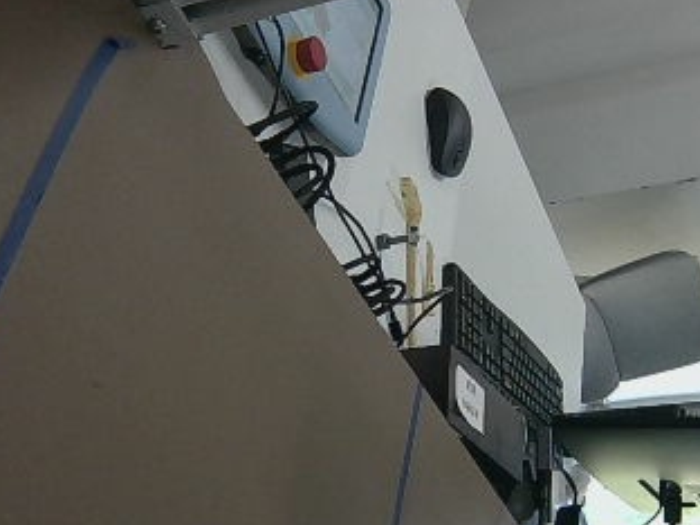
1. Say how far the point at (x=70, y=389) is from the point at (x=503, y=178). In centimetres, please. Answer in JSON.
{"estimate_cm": 107.2}
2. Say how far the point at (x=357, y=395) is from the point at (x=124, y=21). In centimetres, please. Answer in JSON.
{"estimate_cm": 30.6}
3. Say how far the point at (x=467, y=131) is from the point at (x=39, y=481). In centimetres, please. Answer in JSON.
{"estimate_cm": 88.9}
